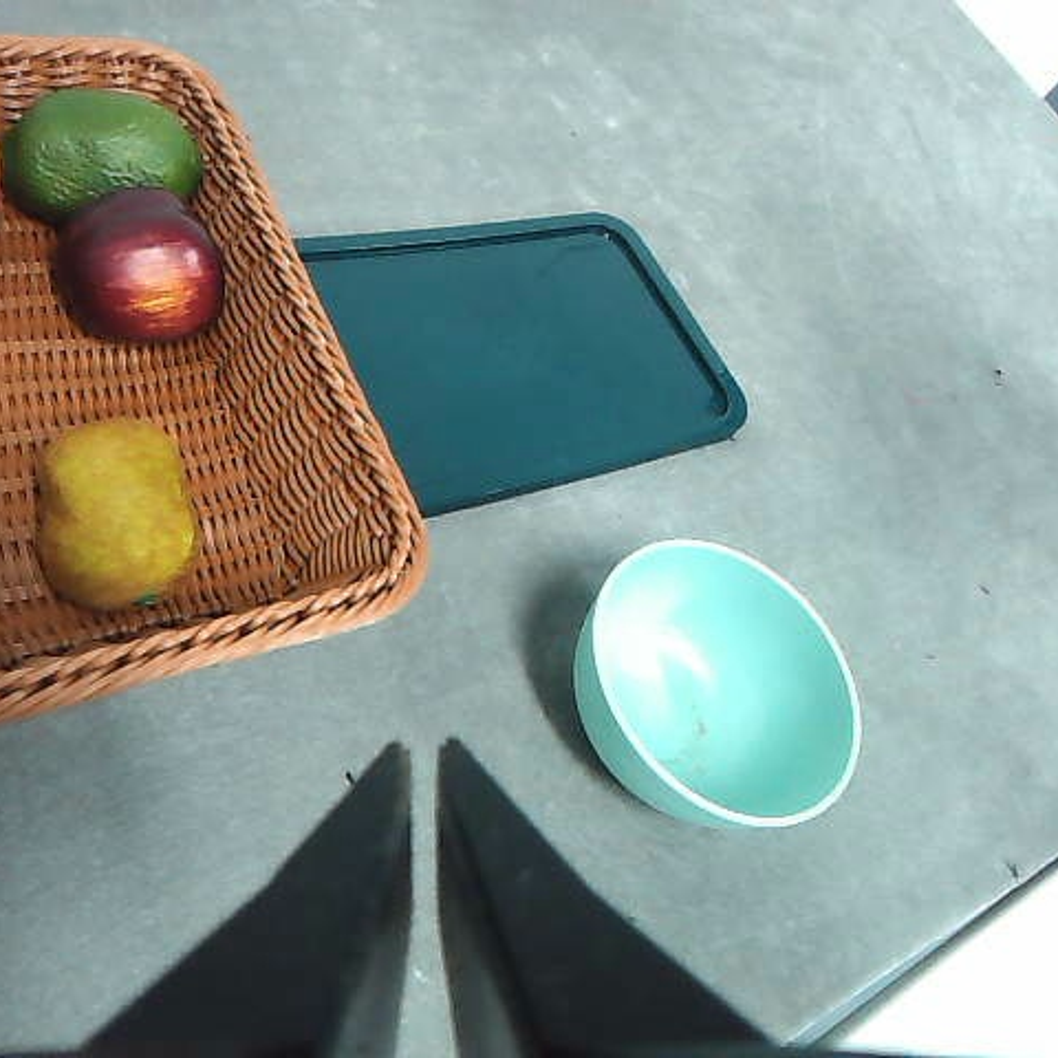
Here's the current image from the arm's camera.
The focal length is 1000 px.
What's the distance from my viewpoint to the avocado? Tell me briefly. Its depth is about 412 mm.
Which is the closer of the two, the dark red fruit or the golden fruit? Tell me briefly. The golden fruit.
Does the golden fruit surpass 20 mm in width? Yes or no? yes
